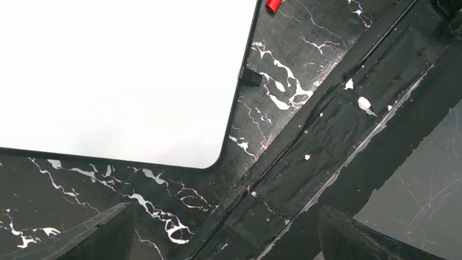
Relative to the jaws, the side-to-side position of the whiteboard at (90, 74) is 10.9 centimeters to the left.
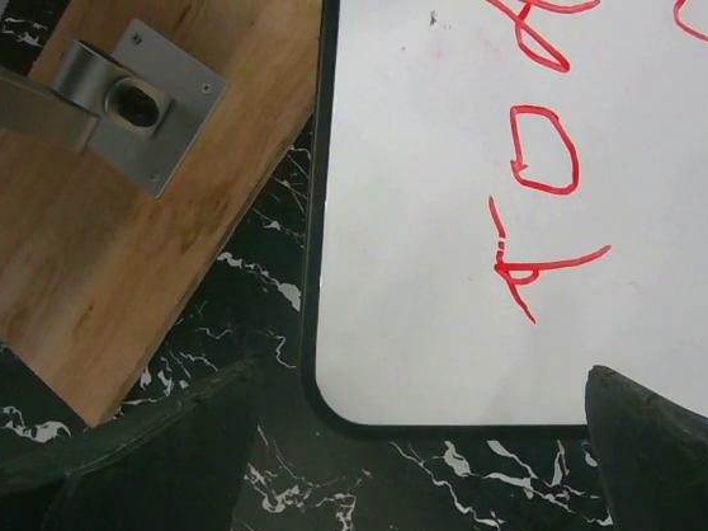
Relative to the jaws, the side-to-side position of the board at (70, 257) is 27.3 centimeters to the left.
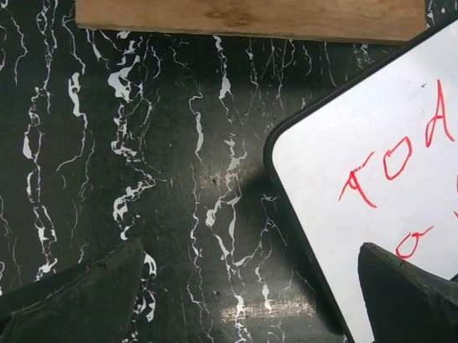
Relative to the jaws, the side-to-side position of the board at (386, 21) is 17.4 centimeters to the right.
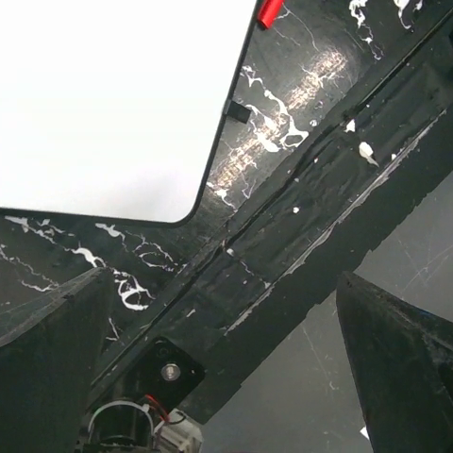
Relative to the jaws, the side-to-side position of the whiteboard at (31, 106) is 11.6 centimeters to the left.
